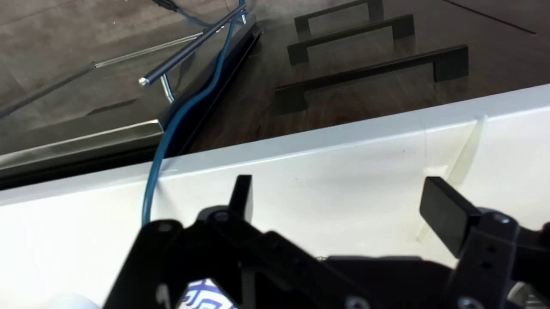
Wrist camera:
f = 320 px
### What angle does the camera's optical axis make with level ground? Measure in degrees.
57°

